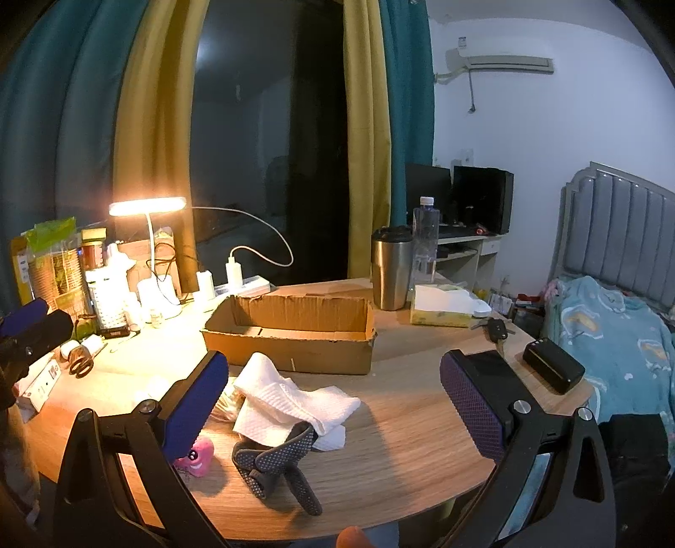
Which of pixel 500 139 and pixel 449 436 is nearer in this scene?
pixel 449 436

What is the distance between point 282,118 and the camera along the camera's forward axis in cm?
99.4

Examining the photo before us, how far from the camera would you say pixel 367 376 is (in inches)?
14.07

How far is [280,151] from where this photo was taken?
1.027 meters

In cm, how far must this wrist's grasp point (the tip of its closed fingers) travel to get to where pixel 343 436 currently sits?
18.5

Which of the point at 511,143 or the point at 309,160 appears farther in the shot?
the point at 511,143

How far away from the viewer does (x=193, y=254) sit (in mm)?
670

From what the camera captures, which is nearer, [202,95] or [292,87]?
[202,95]

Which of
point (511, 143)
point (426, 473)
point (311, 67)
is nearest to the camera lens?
point (426, 473)

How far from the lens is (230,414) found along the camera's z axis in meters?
0.261

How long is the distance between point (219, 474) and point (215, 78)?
1206mm

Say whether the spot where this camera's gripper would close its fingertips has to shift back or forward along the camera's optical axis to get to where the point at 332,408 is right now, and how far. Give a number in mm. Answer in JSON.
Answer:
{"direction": "forward", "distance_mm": 133}

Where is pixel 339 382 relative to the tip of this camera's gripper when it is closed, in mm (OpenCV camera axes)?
(8, 115, 218)

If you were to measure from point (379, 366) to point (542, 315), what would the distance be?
183.0cm

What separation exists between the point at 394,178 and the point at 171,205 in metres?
0.957

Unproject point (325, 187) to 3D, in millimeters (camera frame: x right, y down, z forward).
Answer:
(-36, -414, 1172)

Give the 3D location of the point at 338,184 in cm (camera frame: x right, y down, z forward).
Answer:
(2.5, -42.6, 117.1)

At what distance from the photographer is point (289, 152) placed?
1.055 metres

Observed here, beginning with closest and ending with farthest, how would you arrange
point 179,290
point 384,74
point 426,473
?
point 426,473 < point 179,290 < point 384,74

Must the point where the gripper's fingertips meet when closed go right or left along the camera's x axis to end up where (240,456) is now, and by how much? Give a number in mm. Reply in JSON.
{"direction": "left", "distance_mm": 84}

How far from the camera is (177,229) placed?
62.2cm

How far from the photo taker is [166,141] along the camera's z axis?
0.554 metres

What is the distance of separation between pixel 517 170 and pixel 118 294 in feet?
7.559

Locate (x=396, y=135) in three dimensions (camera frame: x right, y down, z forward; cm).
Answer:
(28.5, -63.8, 103.7)

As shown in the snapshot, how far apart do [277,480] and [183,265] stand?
2.100 feet

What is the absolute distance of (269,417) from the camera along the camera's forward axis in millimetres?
237

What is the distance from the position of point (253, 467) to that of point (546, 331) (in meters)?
1.331
